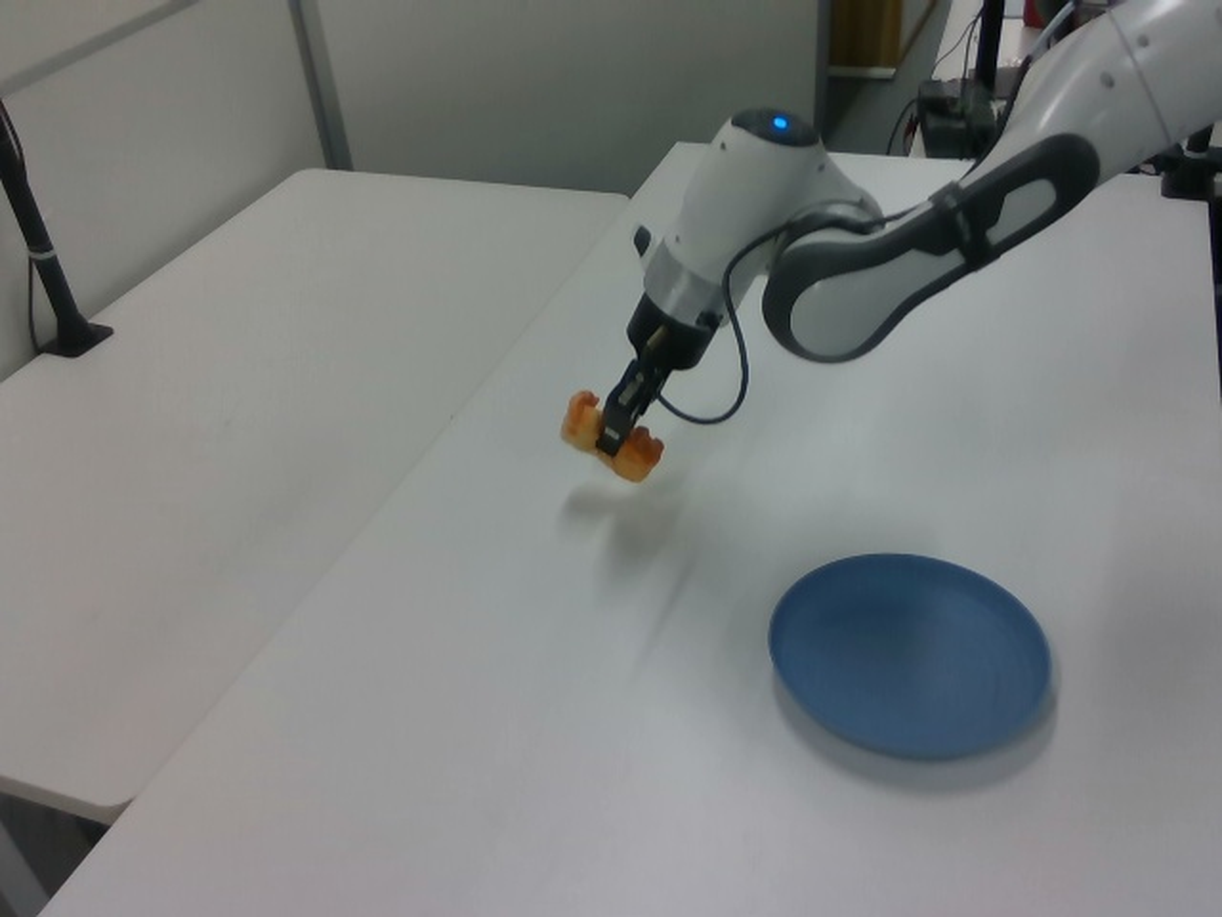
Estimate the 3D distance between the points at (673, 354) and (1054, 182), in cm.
34.6
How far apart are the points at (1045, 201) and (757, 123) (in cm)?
22.9
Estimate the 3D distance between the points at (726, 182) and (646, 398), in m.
0.232
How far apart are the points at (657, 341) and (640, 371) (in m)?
0.037
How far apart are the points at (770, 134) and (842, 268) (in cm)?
12.7
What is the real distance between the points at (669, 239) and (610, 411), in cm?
16.8
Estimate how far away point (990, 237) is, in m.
0.856
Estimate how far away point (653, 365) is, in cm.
104.2
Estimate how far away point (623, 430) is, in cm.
108.2
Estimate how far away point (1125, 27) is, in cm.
83.1
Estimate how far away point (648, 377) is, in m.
1.049
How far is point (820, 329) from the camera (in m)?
0.890
